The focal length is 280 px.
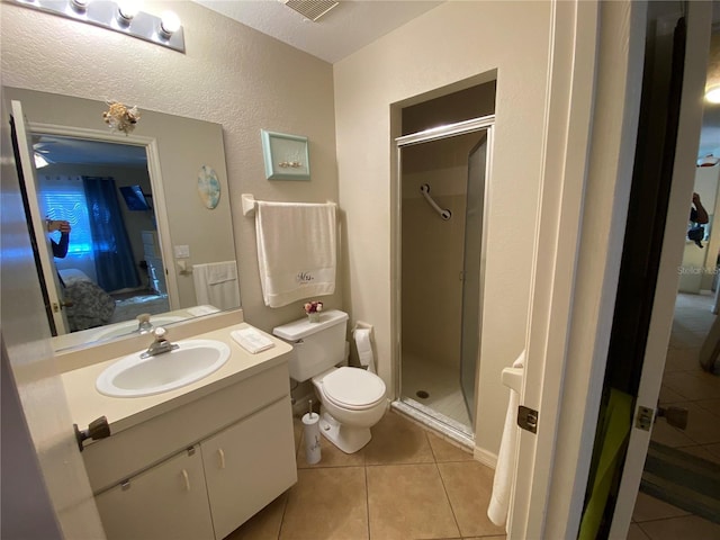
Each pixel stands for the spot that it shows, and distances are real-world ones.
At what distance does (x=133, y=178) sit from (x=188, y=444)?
1.12 meters

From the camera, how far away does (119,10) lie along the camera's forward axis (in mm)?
1124

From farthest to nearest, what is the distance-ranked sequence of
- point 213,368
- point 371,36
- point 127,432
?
point 371,36 → point 213,368 → point 127,432

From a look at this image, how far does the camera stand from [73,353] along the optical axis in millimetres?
1126

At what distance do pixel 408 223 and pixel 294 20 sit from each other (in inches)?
63.6

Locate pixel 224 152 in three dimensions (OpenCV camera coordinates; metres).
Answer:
(-0.71, -0.62, 1.48)

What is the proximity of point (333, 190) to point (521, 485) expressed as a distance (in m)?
1.79

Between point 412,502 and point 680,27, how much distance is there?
6.16ft

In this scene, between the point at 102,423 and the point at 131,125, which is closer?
the point at 102,423

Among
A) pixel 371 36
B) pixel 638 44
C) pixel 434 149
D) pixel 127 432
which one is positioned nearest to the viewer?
pixel 638 44

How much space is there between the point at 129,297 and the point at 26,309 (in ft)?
3.33

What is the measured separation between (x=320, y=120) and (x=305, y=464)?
2.11 meters

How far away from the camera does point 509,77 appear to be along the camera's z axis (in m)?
1.24

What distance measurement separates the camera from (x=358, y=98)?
1.79 metres

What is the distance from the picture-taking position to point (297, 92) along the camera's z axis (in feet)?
5.67

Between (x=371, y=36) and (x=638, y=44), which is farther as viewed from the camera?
(x=371, y=36)

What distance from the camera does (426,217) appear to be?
247 centimetres

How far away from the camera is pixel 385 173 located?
1741mm

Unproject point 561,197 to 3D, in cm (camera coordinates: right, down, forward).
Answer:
(36, -13, 51)

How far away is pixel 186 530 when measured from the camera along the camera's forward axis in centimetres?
104

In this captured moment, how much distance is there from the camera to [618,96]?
46 cm

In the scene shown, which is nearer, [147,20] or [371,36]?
[147,20]

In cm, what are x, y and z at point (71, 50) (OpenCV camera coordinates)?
(-108, -83, 106)
